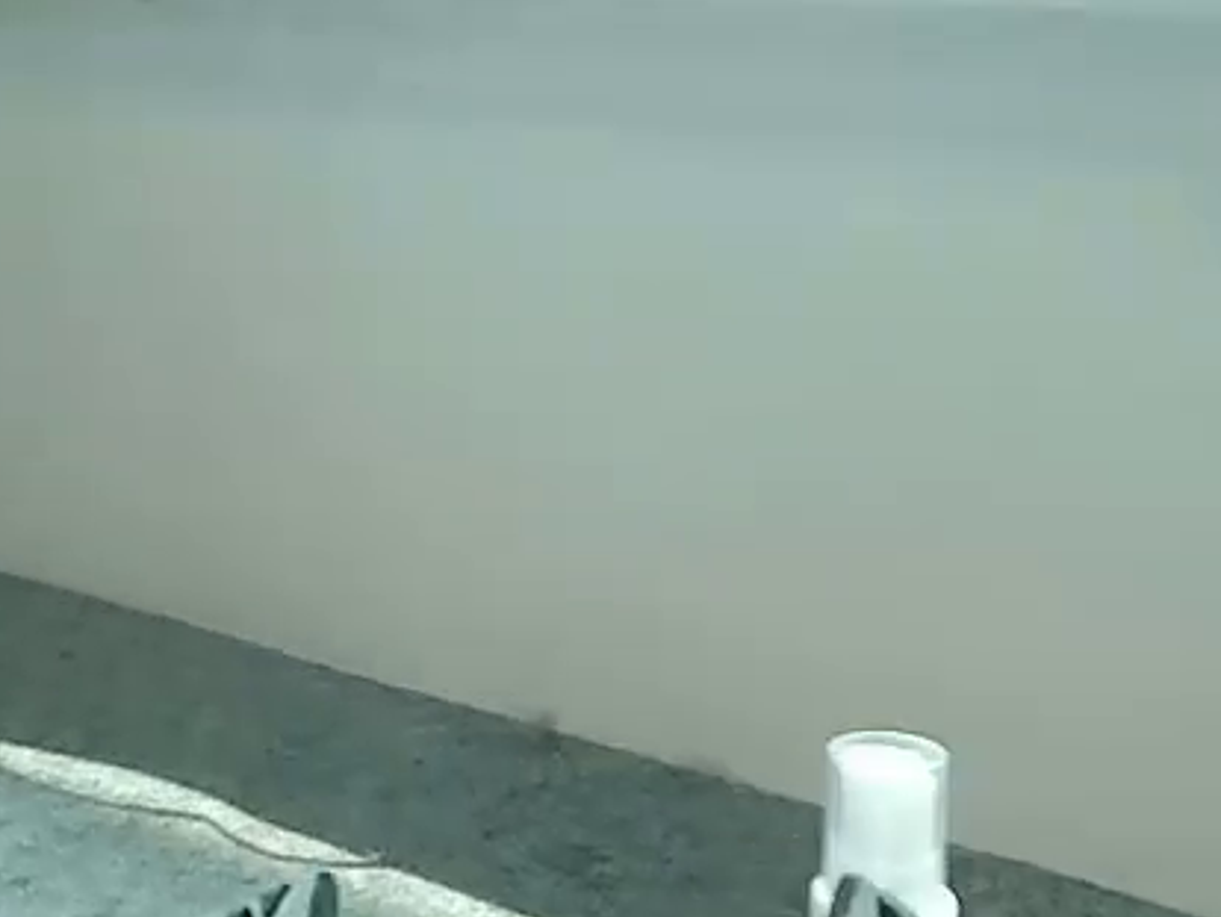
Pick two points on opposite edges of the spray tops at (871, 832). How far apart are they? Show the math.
True size ≈ 1.9 cm
Endpoints: (824, 832), (948, 832)
Apparent size = 948 - 824 = 124 px
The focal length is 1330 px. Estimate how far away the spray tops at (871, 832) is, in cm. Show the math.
Depth = focal length · true size / apparent size = 1330 · 1.9 / 124 = 20.4 cm
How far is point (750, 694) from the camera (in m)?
0.43
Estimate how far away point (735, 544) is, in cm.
40.8
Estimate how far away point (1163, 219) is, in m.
0.32
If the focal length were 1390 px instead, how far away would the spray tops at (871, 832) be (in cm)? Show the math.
Depth = focal length · true size / apparent size = 1390 · 1.9 / 124 = 21.3 cm
